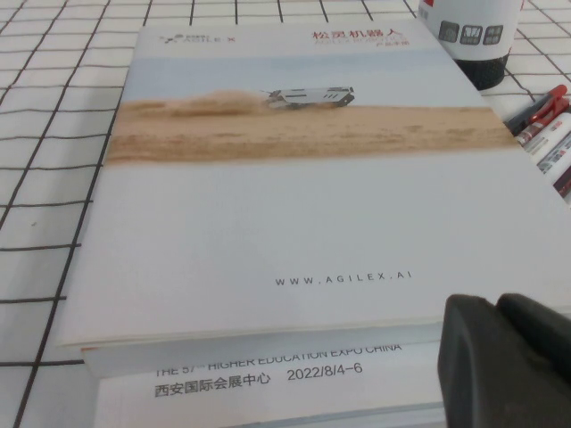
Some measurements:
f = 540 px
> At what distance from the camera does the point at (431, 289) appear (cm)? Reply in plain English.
Roughly 20.6 cm.
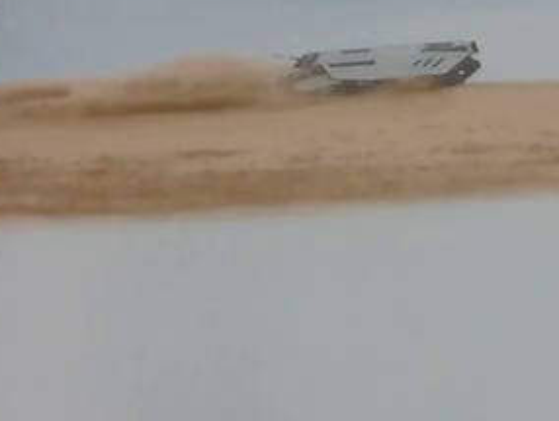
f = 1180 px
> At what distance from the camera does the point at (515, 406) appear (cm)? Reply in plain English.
Roughly 21.8 cm.
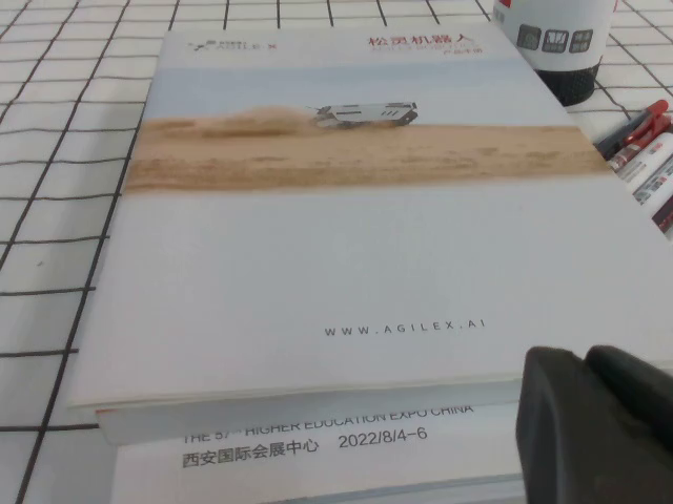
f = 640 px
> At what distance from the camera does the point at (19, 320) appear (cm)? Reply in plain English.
Roughly 29.9 cm.
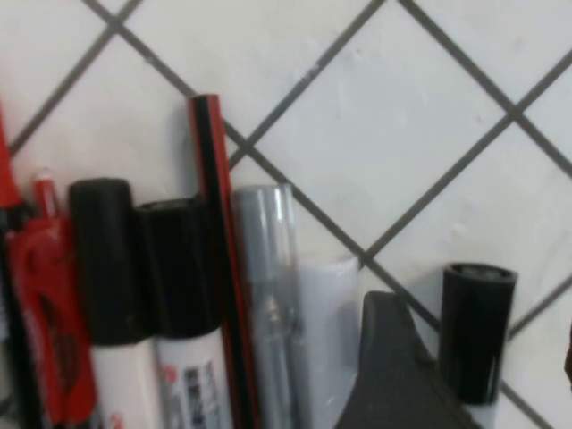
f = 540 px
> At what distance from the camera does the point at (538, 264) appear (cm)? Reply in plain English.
Roughly 13.1 cm.
